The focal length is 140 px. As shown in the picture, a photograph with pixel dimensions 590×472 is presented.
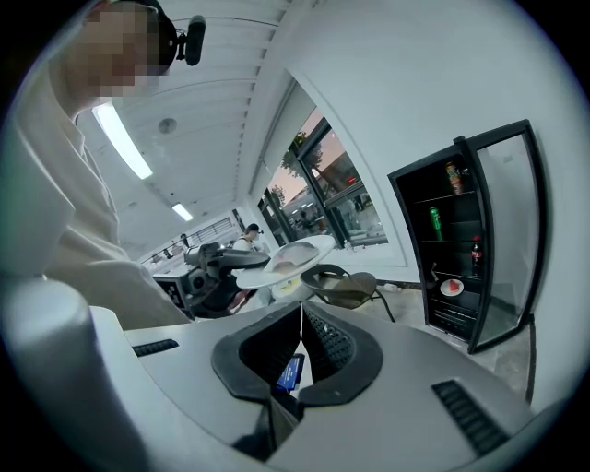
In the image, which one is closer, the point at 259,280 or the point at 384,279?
the point at 259,280

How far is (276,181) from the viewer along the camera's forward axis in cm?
266.6

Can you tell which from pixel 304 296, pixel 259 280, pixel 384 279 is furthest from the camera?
pixel 304 296

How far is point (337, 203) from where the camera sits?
5.747 ft

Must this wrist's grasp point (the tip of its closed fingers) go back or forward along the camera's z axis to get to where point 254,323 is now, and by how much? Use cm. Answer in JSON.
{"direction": "back", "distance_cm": 3.2}

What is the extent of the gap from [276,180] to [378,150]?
2.167m

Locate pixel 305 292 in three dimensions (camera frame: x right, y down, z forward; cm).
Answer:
(5.5, 87.7, 201.9)

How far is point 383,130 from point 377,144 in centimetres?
10.5

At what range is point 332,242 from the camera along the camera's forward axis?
19.4 cm

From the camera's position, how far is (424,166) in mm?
402

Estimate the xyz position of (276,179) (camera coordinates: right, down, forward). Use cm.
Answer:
(-51.4, -110.6, 263.4)

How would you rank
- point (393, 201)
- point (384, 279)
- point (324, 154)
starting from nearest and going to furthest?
1. point (393, 201)
2. point (384, 279)
3. point (324, 154)

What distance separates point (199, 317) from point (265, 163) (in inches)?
115.08

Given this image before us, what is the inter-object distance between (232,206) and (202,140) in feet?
9.570

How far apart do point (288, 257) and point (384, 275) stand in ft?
4.780

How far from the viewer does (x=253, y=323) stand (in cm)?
7.4

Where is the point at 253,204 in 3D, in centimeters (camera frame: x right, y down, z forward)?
(-152.0, -95.5, 413.8)

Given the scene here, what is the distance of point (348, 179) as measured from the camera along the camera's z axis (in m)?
1.479

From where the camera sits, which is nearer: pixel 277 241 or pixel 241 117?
pixel 241 117

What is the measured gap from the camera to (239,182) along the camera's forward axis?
365.4 cm

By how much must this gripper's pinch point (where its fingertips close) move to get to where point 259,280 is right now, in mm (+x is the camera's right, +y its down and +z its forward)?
(-51, 10, 75)

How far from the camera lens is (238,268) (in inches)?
8.83

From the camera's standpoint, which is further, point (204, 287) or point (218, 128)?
point (218, 128)

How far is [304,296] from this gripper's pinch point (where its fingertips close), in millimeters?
2095

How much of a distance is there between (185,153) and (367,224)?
2.961 metres

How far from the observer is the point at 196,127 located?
1.419 m

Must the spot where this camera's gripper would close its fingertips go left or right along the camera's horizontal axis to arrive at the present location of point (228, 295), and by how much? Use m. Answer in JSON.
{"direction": "left", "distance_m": 0.106}
